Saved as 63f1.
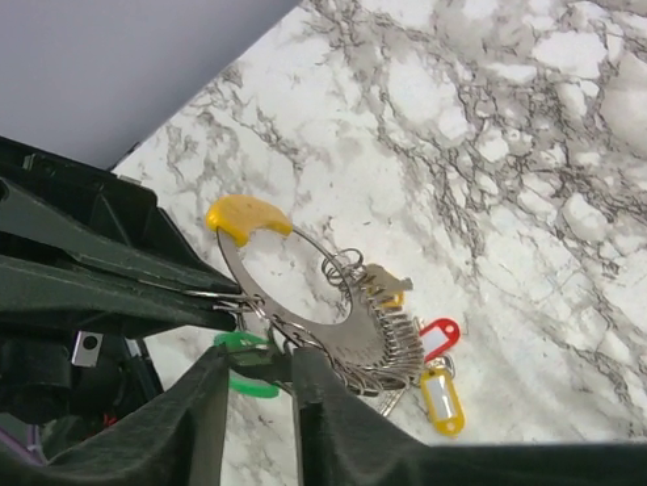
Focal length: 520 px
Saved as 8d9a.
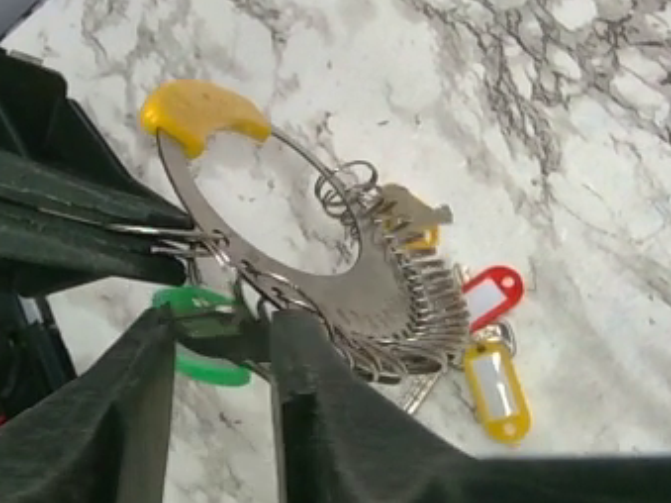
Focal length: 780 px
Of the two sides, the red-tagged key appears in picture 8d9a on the right.
